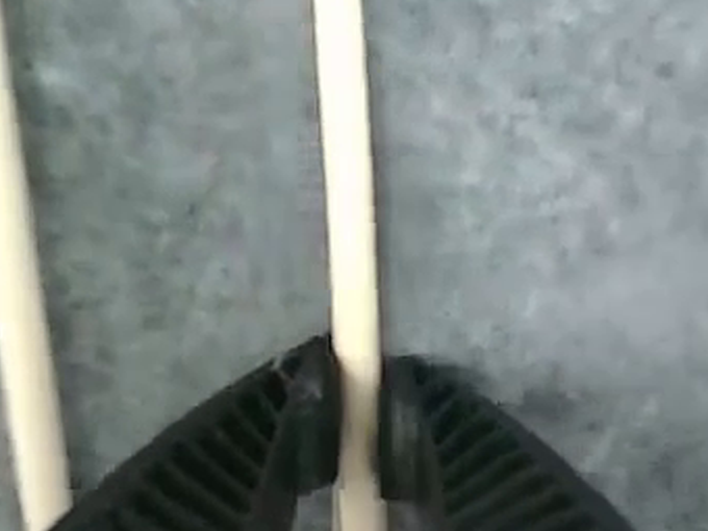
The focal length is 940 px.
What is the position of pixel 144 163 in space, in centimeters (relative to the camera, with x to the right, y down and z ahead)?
(-2.5, -1.2, 11.4)

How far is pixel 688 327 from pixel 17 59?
0.288 ft

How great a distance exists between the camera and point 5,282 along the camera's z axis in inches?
4.46

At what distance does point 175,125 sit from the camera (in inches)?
4.46

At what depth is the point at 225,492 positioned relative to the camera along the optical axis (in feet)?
0.33

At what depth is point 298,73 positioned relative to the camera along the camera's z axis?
0.367 ft

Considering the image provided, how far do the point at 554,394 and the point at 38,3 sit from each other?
77mm

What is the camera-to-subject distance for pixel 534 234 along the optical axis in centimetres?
11.5

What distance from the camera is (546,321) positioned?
0.384 feet

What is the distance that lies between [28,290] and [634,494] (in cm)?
8.0

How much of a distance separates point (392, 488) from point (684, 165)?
53 millimetres

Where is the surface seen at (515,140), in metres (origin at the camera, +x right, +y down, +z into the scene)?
(0.020, -0.015, 0.113)

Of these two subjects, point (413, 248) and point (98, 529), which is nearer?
point (98, 529)

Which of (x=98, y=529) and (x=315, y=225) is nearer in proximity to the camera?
(x=98, y=529)

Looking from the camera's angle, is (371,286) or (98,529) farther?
(371,286)

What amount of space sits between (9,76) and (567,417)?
79mm

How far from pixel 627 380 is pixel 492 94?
0.04m

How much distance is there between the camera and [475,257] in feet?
0.38

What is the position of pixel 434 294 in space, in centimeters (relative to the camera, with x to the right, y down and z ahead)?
(1.0, 0.4, 11.5)

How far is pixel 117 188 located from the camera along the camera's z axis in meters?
0.12

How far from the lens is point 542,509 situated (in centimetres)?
9.8
